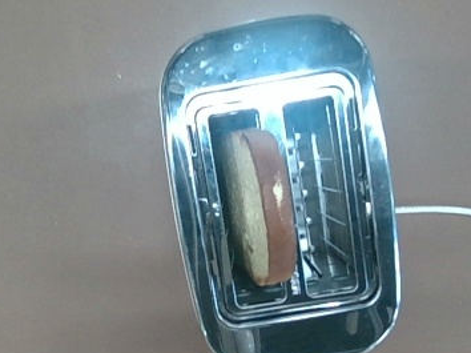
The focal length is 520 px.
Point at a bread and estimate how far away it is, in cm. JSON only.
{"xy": [260, 207], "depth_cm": 31.9}
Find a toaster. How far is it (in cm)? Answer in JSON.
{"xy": [282, 45], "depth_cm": 34.7}
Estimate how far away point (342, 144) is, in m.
0.365
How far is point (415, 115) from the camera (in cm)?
53.0
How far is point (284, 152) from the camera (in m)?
0.344
